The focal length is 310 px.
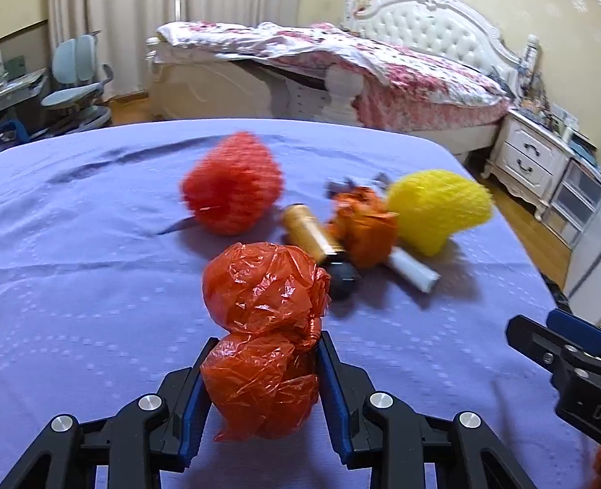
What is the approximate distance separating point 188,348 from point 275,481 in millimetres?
80

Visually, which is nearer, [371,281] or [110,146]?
[371,281]

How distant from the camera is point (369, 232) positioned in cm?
17.4

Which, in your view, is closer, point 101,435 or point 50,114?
point 101,435

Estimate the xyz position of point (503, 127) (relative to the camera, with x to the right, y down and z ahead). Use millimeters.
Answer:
(1351, -785, 1576)

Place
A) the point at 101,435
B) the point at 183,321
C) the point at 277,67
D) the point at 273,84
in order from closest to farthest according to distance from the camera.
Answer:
the point at 101,435 → the point at 183,321 → the point at 277,67 → the point at 273,84

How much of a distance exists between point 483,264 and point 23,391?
33.0 centimetres

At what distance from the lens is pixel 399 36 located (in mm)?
2150

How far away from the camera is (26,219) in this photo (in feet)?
0.642

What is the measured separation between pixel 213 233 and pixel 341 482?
0.173 metres

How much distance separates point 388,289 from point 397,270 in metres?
0.015

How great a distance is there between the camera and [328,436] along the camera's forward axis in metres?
0.119

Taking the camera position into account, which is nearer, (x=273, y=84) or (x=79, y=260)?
(x=79, y=260)

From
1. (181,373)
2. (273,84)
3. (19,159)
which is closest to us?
(181,373)

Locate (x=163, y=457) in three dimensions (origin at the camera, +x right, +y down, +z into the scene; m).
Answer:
(-0.032, 0.051, 0.054)

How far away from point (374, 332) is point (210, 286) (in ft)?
0.337

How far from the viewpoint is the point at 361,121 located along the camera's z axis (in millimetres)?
738

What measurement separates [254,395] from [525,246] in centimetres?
178.1

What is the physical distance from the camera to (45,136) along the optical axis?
1.571 m

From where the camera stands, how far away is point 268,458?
10.8cm

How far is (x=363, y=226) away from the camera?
175 millimetres

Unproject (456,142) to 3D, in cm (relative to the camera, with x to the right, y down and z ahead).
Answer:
(78.3, -51.2, 131.6)

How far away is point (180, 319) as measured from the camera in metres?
0.155
